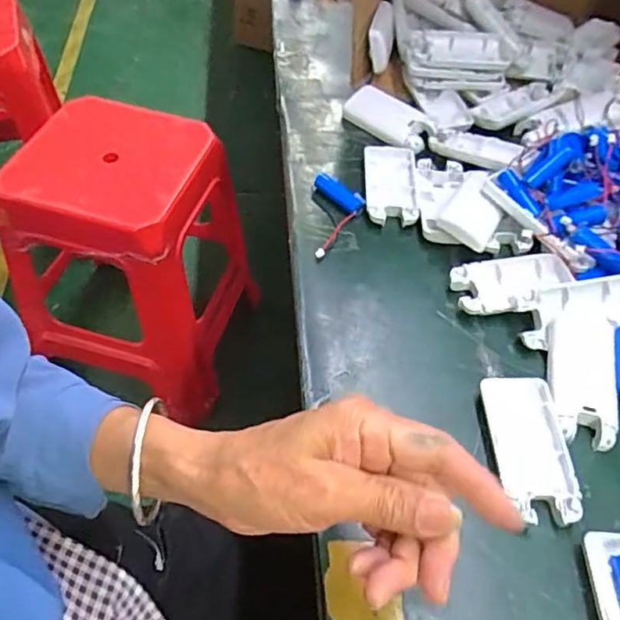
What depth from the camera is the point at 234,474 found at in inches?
10.33

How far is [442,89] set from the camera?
0.57 m

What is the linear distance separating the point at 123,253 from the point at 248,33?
140.8 centimetres

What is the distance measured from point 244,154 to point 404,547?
6.324ft

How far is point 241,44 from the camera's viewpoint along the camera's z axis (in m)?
2.02

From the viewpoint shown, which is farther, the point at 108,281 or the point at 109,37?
the point at 109,37

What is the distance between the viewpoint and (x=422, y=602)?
321 mm

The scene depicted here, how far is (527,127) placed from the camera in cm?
55.5

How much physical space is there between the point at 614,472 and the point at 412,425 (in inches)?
7.27

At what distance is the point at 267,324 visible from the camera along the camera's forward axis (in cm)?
139.3

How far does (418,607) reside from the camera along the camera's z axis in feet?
1.05

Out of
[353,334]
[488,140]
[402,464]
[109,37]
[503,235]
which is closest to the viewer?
[402,464]

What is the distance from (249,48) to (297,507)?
2.02 metres

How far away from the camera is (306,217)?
504 millimetres

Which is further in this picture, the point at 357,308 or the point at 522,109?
the point at 522,109

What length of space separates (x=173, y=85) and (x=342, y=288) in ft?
6.09

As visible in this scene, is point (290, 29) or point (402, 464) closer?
point (402, 464)

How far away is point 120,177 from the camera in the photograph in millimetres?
928

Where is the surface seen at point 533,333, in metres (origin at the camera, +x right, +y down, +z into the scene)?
(0.159, 0.016, 0.415)

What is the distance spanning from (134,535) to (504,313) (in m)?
0.34

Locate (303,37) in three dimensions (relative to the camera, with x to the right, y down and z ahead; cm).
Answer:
(-0.7, -32.3, 69.1)

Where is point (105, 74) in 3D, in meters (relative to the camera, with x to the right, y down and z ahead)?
(-0.722, -0.831, 2.071)

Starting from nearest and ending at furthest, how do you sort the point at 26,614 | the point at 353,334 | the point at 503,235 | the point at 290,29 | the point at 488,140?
the point at 26,614 < the point at 353,334 < the point at 503,235 < the point at 488,140 < the point at 290,29
